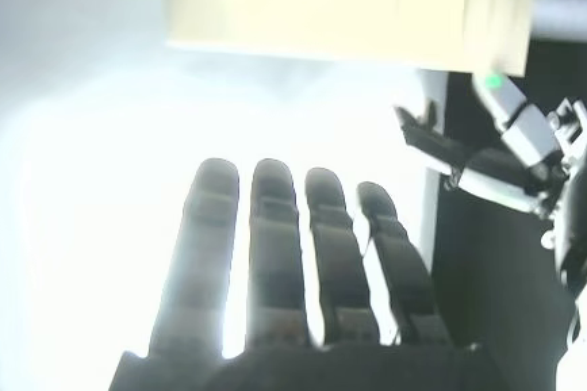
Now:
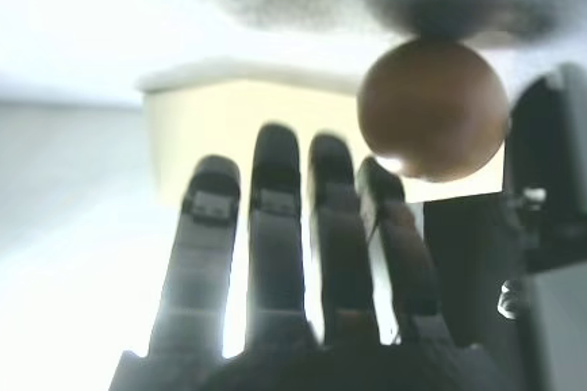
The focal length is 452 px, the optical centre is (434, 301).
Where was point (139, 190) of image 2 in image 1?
[156, 47]
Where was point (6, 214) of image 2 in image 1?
[23, 55]
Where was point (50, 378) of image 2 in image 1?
[69, 230]
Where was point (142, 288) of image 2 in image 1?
[157, 153]
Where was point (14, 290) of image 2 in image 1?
[33, 136]
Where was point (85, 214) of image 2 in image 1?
[102, 66]
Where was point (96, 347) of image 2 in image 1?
[112, 205]
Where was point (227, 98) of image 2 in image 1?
out of view
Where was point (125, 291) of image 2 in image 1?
[140, 153]
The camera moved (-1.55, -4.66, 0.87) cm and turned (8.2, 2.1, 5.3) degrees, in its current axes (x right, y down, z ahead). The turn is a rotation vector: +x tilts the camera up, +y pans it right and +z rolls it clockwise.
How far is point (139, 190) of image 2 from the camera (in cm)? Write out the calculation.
Same point in image 1: (156, 47)
Lens distortion: too large to triangulate
Estimated depth ≈ 42.1 cm
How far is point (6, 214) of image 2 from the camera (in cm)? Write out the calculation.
Same point in image 1: (23, 55)
Lens distortion: too large to triangulate
Estimated depth ≈ 34.9 cm
